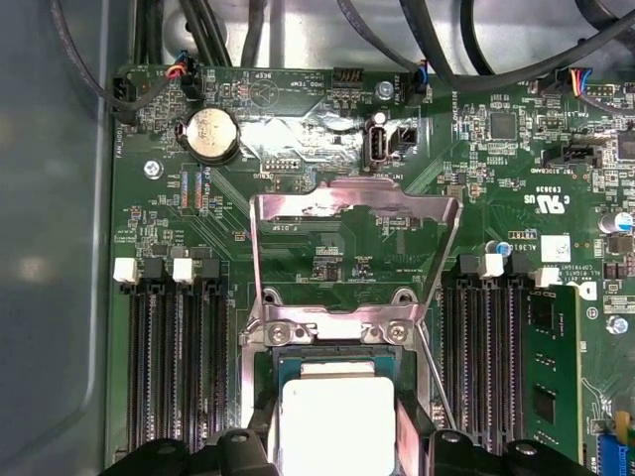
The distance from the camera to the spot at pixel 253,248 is 16 cm.
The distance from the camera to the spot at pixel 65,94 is 13 cm.
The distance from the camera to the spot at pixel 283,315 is 15 cm.
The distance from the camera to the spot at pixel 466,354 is 16 cm.
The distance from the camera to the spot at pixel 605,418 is 17 cm.
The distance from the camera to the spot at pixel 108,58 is 15 cm.
